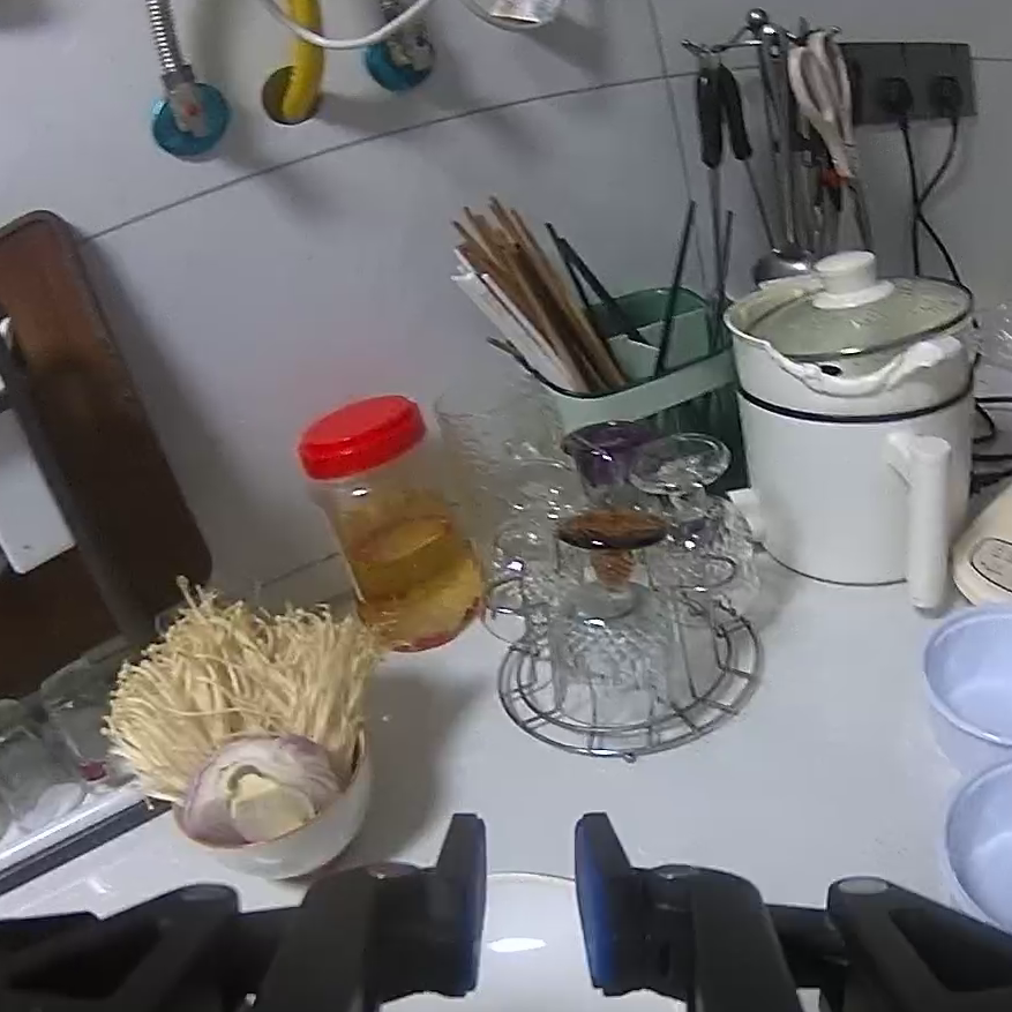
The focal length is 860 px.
The red-lidded jar is where the dish rack @ column 6, row 396 has to end up. Which way does it move, left or right?
right
Is the width of the red-lidded jar shorter than 5.6 inches? True or false?
True.
